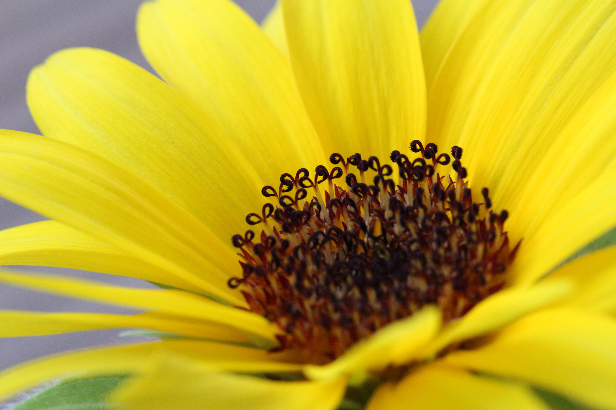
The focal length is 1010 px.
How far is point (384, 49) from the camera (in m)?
0.126
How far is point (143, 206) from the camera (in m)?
0.108
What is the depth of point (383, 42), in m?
0.126
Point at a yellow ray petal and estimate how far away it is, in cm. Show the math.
Pixel: (145, 133)
Edge pixels: (38, 66), (256, 205)
Apparent size = √((256 - 38)² + (205 - 66)²) = 259 px
Real size ≈ 3.1 cm
Distance from the camera = focal length · real size / apparent size = 1010 · 3.1 / 259 = 12.1 cm
